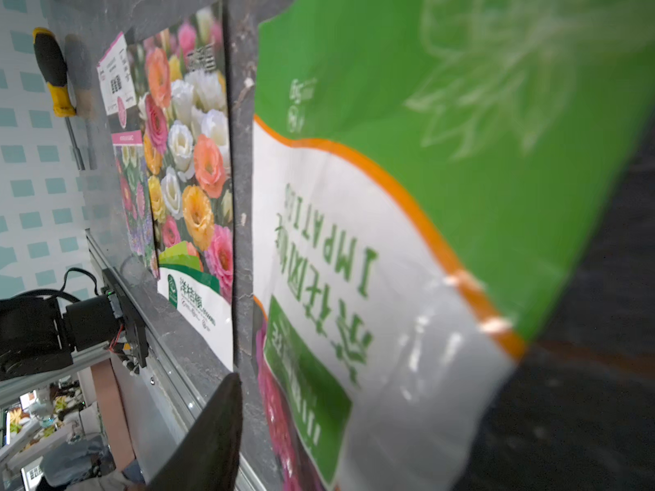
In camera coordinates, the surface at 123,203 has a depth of 0.273 metres.
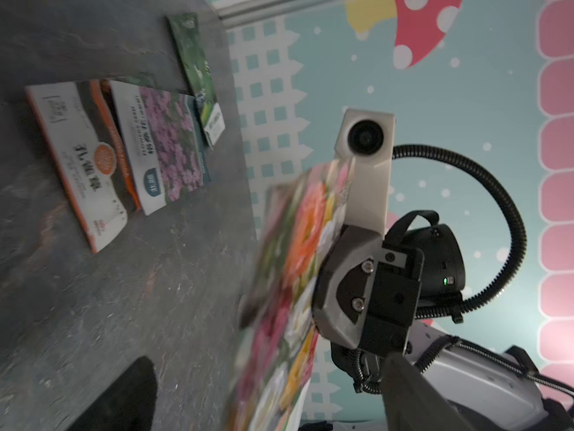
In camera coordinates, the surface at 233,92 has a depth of 0.626 metres.
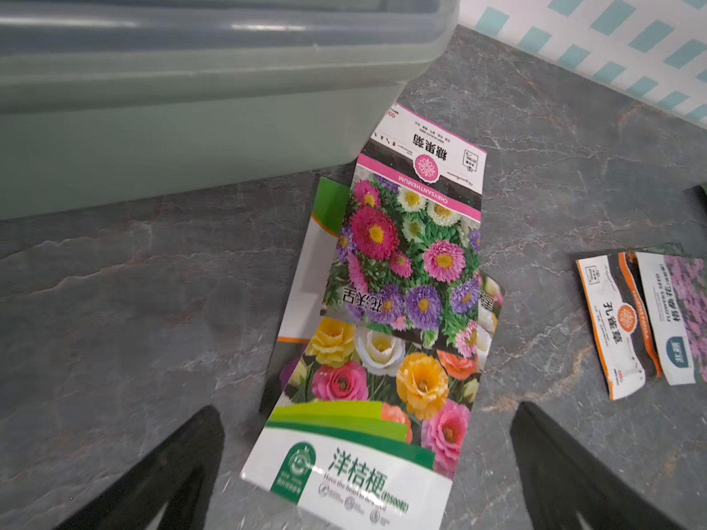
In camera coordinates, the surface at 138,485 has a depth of 0.068 metres.
